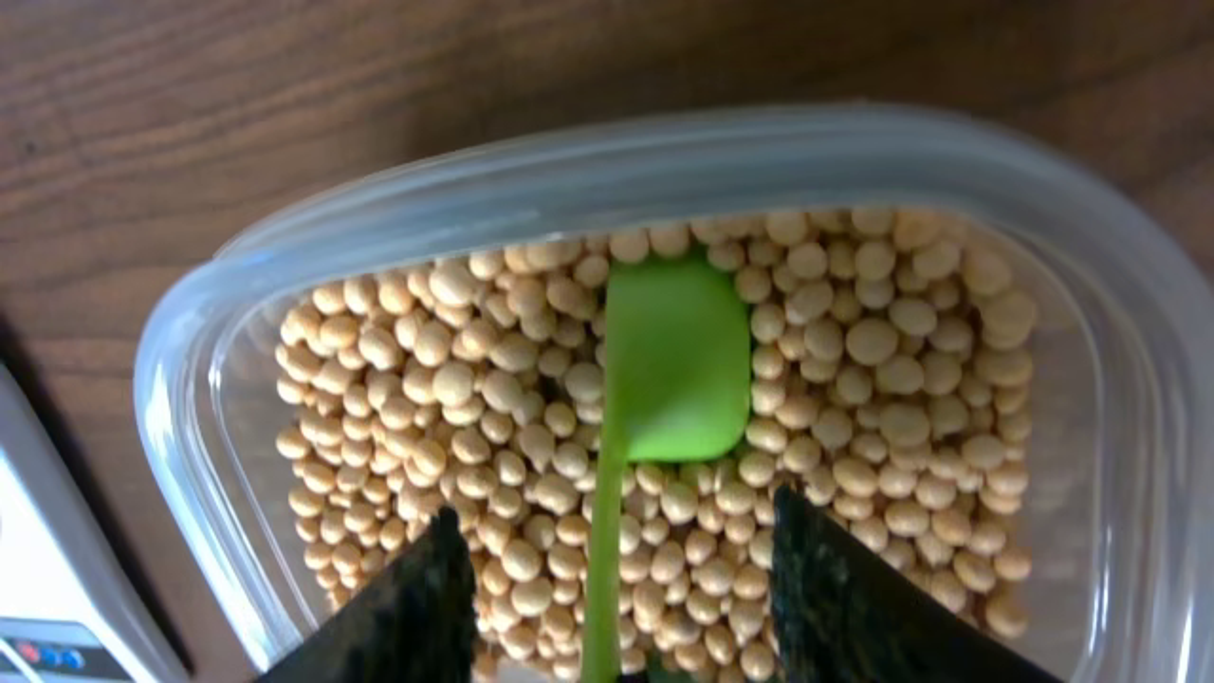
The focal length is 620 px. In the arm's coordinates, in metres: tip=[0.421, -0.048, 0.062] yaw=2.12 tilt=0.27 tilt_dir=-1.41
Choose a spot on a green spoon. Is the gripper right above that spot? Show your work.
Green spoon: at (676, 382)
Spot straight below the gripper: (632, 482)
Offset right in the picture ≈ 0.008 m
Offset up in the picture ≈ 0.023 m
Picture right, in the arm's axes = (cos(yaw), sin(yaw)) = (cos(2.12), sin(2.12)) = (-0.522, 0.853)
Picture up, in the arm's axes = (-sin(yaw), cos(yaw)) = (-0.853, -0.522)
Move = offset right × picture right + offset up × picture up = 0.008 × (-0.522, 0.853) + 0.023 × (-0.853, -0.522) = (-0.024, -0.005) m
Target = tip + move = (0.421, -0.048) + (-0.024, -0.005) = (0.397, -0.053) m
Distance to move = √((-0.024)² + (-0.005)²) = 0.025 m
Lined up (within 0.02 m)? 0.025 ≥ 0.02, so no
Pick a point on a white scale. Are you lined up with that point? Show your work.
White scale: at (82, 636)
Spot straight below the gripper: (632, 482)
Offset right in the picture ≈ -0.232 m
Offset up in the picture ≈ -0.130 m
Picture right, in the arm's axes = (cos(yaw), sin(yaw)) = (cos(2.12), sin(2.12)) = (-0.522, 0.853)
Picture up, in the arm's axes = (-sin(yaw), cos(yaw)) = (-0.853, -0.522)
Move = offset right × picture right + offset up × picture up = -0.232 × (-0.522, 0.853) + (-0.130) × (-0.853, -0.522) = (0.232, -0.130) m
Target = tip + move = (0.421, -0.048) + (0.232, -0.130) = (0.653, -0.178) m
Distance to move = √(0.232² + (-0.130)²) = 0.266 m
Lined up (within 0.02 m)? 0.266 ≥ 0.02, so no
